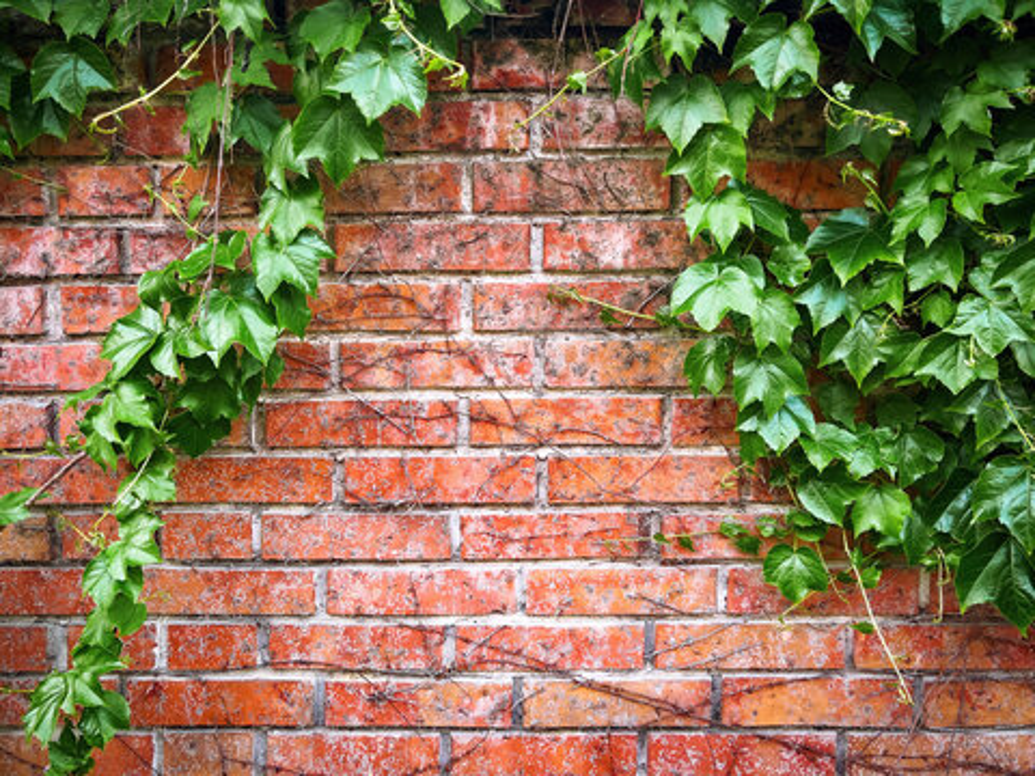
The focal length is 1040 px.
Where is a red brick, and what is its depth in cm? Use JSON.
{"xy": [824, 602], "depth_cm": 118.6}
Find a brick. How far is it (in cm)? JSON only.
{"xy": [570, 186], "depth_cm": 116.2}
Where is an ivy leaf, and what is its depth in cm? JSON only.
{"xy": [380, 78], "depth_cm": 106.3}
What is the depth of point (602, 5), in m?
1.137
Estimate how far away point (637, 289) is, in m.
1.169
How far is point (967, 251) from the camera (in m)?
1.141
